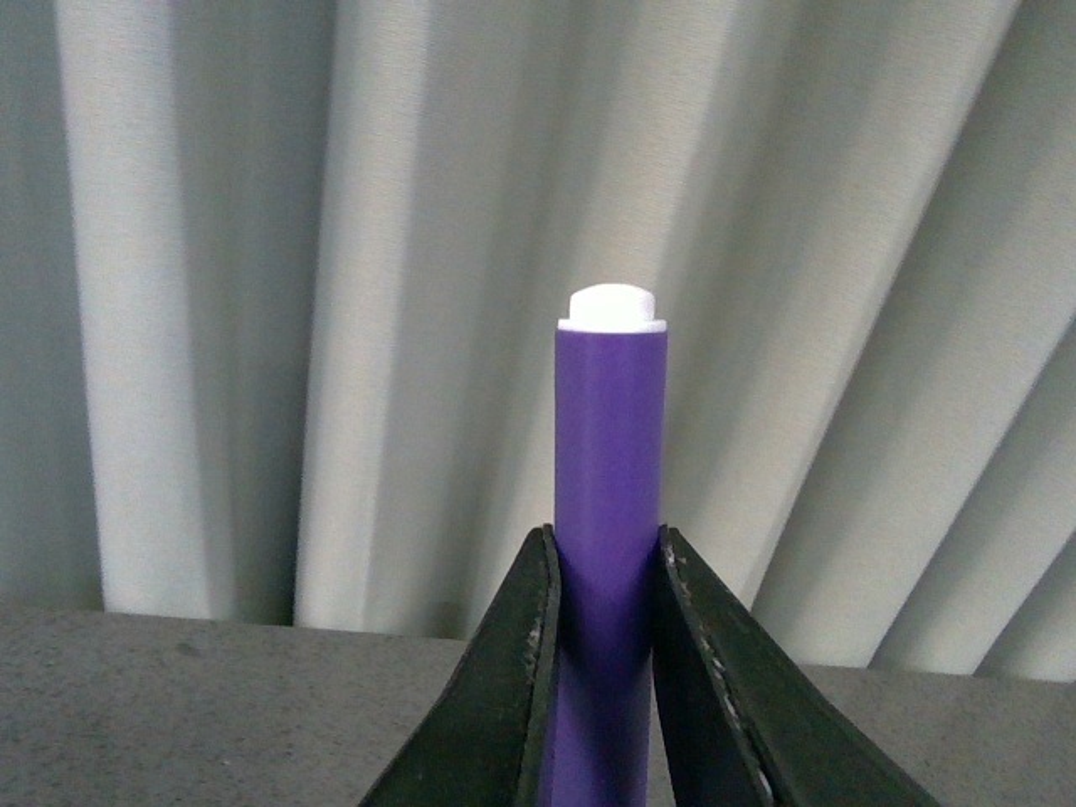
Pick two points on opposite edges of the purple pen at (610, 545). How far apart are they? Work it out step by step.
Physical span ≈ 1.3 cm
Edges: (557, 544), (655, 547)
Apparent span = √((655 - 557)² + (547 - 544)²) = 98 px
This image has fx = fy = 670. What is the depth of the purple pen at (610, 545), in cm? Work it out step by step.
Distance = focal length · physical span / apparent span = 670 · 1.3 / 98 = 8.9 cm
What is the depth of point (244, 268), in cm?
35.7
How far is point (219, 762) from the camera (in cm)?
34.4
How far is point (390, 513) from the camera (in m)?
0.41
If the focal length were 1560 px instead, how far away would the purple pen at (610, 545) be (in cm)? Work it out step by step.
Distance = focal length · physical span / apparent span = 1560 · 1.3 / 98 = 20.7 cm
